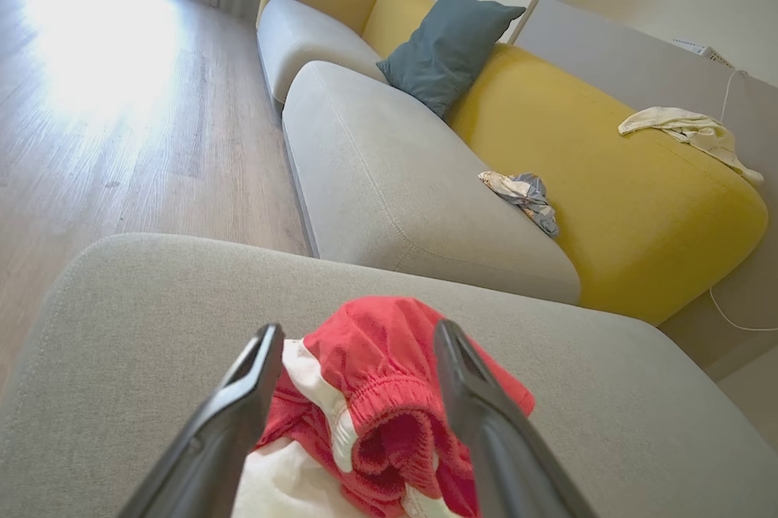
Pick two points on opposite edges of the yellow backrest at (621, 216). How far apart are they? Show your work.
Physical size ≈ 91.5 cm
Edge pixels: (449, 114), (723, 276)
Size in the image = √((723 - 449)² + (276 - 114)²) = 318 px
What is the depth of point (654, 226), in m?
0.767
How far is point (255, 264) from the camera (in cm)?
40.8
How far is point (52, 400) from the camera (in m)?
0.252
